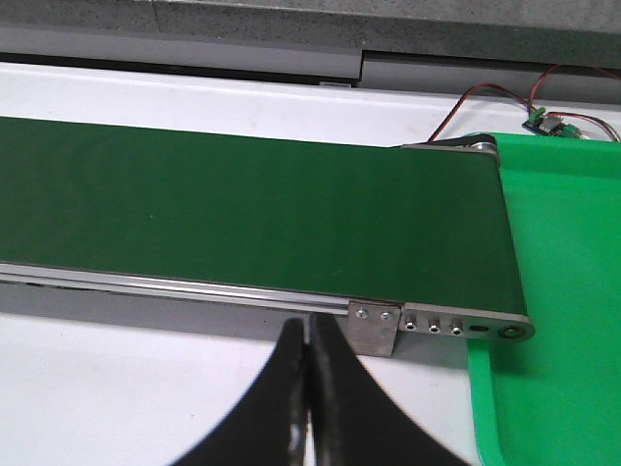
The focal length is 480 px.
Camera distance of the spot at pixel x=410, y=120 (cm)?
52.5cm.

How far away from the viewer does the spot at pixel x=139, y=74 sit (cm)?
58.0cm.

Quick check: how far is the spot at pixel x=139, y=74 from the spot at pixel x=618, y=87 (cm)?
54.3cm.

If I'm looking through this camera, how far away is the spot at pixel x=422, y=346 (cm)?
36.0cm.

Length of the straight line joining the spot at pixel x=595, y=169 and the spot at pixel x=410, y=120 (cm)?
18.3cm.

